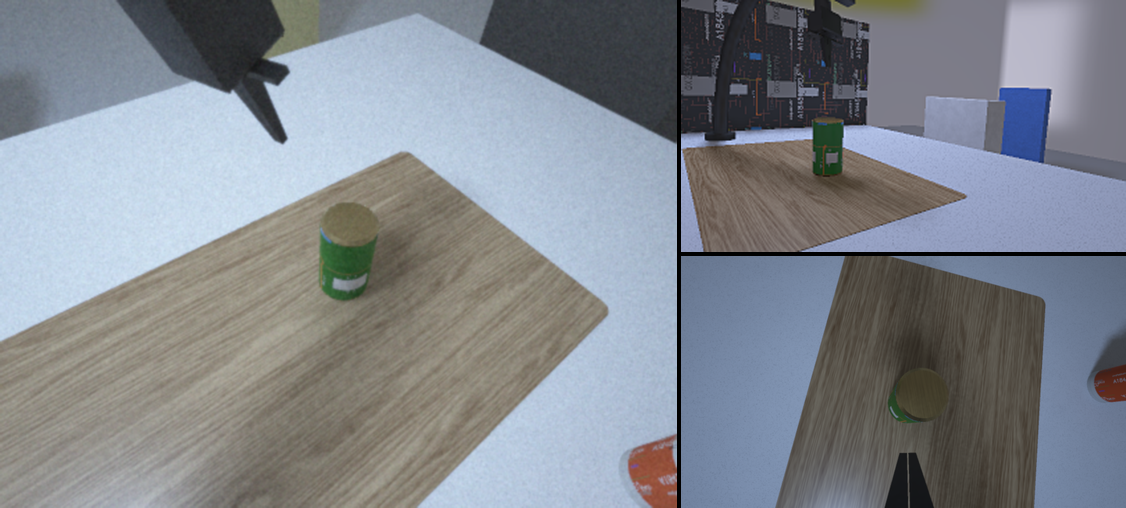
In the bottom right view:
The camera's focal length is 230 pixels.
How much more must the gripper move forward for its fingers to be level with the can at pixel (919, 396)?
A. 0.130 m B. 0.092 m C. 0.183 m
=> A
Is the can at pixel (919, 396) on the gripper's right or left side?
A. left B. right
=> B
